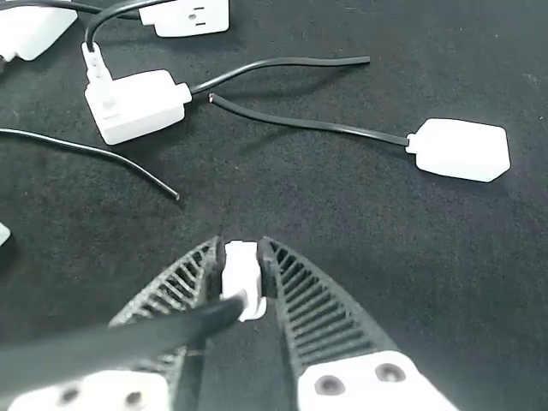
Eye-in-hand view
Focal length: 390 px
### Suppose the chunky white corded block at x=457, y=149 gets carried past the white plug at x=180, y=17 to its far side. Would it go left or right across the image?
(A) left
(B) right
(A) left

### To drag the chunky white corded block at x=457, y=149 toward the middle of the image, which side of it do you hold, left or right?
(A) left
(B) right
(A) left

